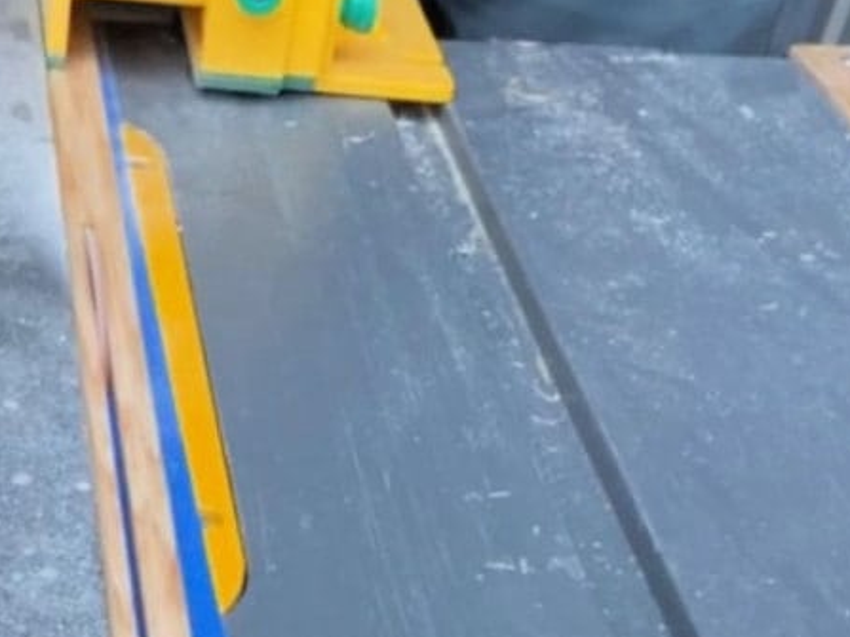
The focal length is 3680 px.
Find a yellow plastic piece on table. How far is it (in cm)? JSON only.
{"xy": [189, 366], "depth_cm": 118.8}
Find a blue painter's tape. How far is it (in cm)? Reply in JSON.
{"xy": [196, 599], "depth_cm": 107.2}
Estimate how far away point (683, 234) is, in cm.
135.1
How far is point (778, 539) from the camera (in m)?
1.146
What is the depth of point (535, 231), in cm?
133.7
